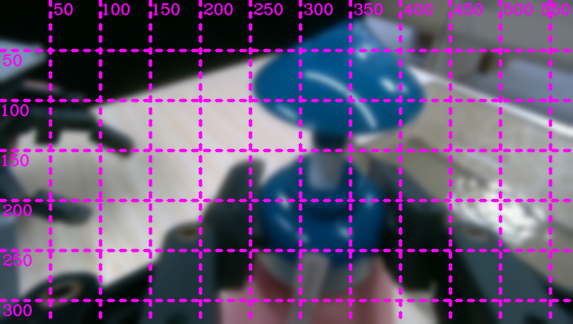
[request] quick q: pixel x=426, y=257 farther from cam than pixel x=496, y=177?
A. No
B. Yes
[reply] A. No
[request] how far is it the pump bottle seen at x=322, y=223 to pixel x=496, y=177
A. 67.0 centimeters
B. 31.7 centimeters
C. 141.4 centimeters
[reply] B. 31.7 centimeters
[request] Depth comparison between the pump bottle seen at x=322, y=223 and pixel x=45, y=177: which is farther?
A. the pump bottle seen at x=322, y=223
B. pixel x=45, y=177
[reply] B. pixel x=45, y=177
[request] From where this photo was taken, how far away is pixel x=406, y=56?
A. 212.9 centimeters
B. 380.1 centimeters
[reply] A. 212.9 centimeters
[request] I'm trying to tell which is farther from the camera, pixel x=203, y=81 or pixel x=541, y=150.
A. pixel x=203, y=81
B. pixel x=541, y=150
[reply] A. pixel x=203, y=81
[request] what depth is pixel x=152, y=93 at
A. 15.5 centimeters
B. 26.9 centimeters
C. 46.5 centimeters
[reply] C. 46.5 centimeters
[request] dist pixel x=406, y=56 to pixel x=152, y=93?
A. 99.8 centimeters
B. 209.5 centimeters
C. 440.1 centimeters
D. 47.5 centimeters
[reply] B. 209.5 centimeters
